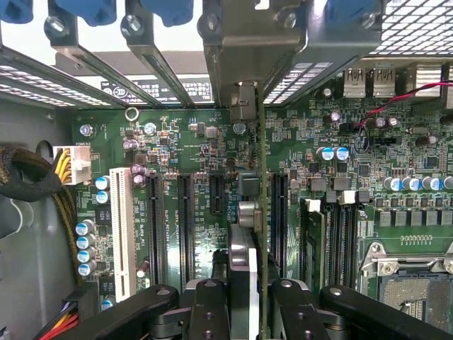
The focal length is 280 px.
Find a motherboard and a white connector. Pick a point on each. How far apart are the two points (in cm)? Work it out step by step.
Motherboard: at (361, 197), depth ≈ 16.8 cm
White connector: at (81, 152), depth ≈ 16.9 cm
Offset across the image ≈ 17.3 cm
Depth offset = 16.9 - 16.8 = 0.1 cm
Straight-line distance = √(offset across the image² + depth offset²) = √(17.3² + 0.1²) = 17.3 cm
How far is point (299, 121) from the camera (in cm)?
18.1
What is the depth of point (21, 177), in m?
0.130
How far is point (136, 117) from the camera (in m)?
0.180
